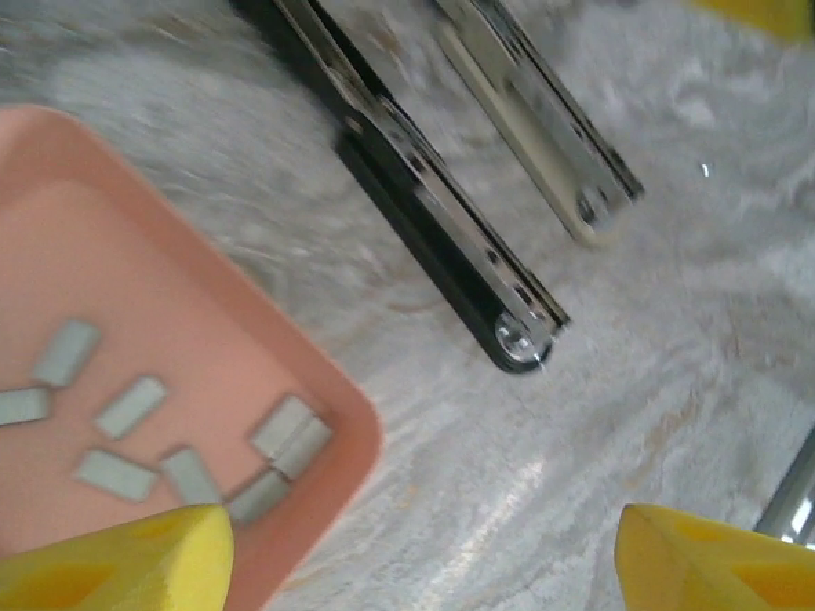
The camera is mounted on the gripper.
Q: Would it be wrong to say the gripper is to the right of the stapler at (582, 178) in the wrist camera image?
A: Yes.
Q: To tow the stapler closer to the centre of the photo, which side of it should the rope be tied to, left or right?
A: Left.
